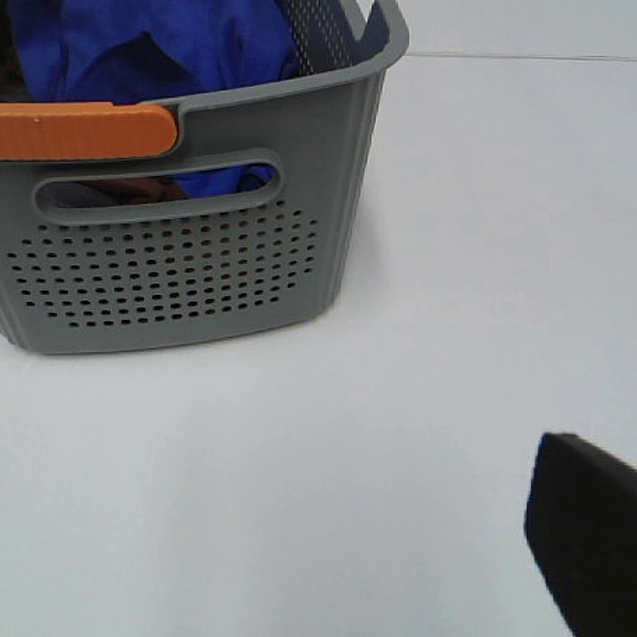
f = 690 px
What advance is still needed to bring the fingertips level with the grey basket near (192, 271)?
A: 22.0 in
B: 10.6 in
B

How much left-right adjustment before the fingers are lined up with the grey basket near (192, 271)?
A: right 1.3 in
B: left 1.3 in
B

